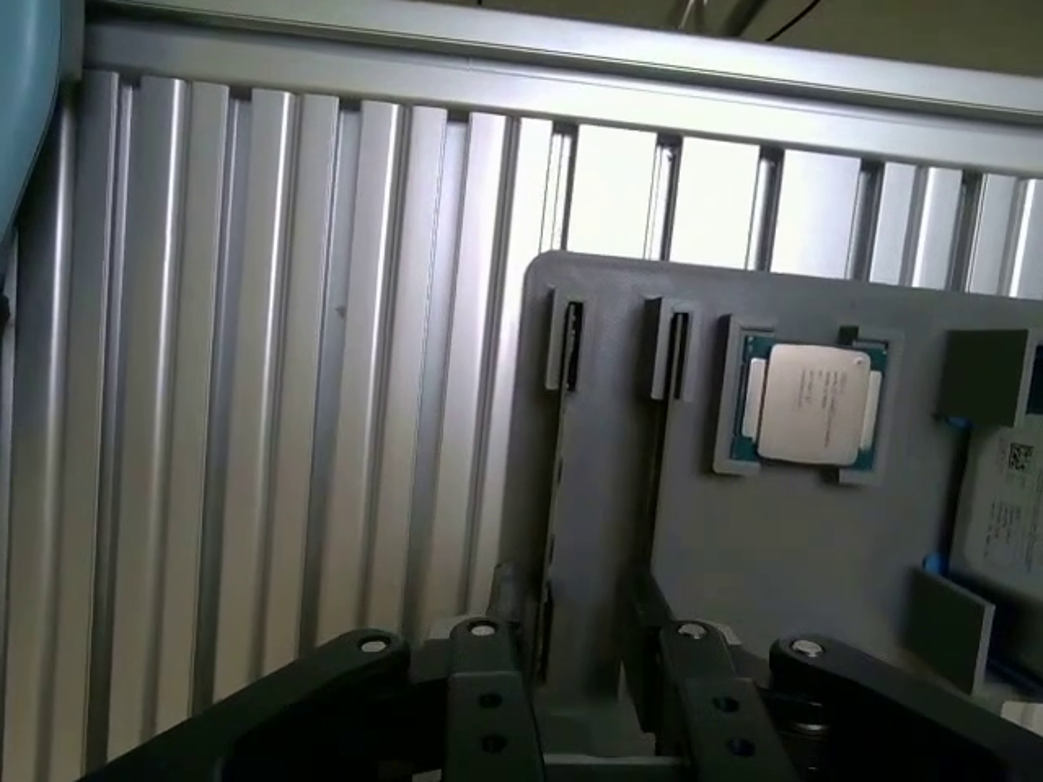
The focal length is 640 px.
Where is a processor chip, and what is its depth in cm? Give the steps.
Pixel: (812, 422)
Edge pixels: (811, 464), (822, 345)
Size in the image = √((822 - 811)² + (464 - 345)²) = 120 px
True size ≈ 4.3 cm
Distance = focal length · true size / size in the image = 640 · 4.3 / 120 = 22.9 cm
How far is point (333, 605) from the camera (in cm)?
25.0
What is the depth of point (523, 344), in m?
0.24
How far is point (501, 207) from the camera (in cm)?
24.2
